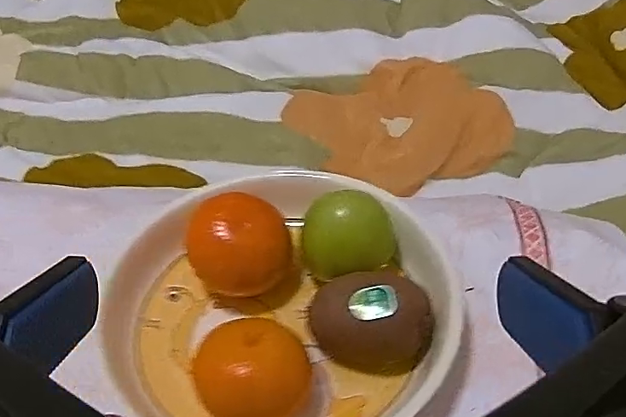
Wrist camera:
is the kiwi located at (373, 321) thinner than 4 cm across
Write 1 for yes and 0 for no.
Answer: 0
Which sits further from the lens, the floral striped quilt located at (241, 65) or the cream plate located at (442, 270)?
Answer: Looks like the floral striped quilt.
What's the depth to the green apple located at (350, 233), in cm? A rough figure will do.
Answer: 34 cm from the camera.
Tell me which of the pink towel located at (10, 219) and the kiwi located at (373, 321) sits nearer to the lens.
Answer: The nearer one is the kiwi.
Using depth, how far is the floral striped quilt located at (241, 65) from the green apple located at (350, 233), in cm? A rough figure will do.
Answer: Close to 57 cm.
